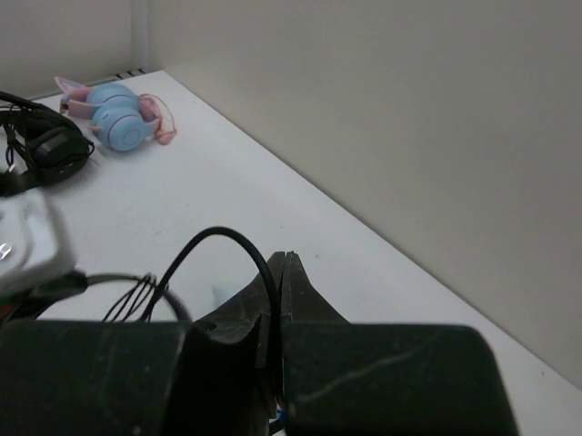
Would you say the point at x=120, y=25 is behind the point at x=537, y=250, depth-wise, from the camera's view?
Yes.
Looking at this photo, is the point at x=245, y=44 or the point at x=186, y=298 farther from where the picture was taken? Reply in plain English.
Of the point at x=245, y=44 and the point at x=186, y=298, the one with the larger depth is the point at x=245, y=44.
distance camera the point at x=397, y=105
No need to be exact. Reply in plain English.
From where the picture was taken, the point at x=397, y=105 is about 56 cm away.
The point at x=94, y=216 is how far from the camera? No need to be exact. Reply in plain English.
Seen from the camera, the point at x=94, y=216 lies at a depth of 53 cm.
